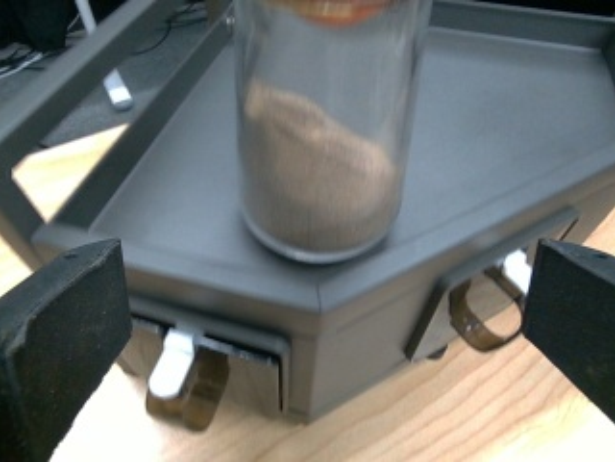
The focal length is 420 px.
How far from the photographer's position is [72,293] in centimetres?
7.0

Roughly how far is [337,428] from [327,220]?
146 millimetres

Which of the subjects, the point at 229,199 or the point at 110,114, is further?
the point at 110,114

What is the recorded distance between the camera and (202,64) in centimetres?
24.7

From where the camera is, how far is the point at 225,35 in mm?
270

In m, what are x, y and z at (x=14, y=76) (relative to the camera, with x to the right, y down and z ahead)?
(-1.471, -0.777, 1.978)

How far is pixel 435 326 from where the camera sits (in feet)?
0.642

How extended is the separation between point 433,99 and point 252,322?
0.554 feet

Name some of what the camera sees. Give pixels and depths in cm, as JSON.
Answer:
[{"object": "dark grey metal tray", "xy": [510, 124], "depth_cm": 22.9}]

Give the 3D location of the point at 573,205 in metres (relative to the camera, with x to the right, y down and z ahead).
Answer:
(0.116, -0.011, 0.189)

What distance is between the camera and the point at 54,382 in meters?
0.067

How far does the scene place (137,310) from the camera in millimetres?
150

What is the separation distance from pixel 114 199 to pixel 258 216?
7.4cm

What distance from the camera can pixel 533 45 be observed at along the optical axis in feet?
0.928

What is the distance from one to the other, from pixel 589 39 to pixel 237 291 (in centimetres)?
28.7

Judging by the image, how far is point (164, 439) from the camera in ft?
0.748

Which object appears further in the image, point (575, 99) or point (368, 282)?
point (575, 99)

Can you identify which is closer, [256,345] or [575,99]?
[256,345]
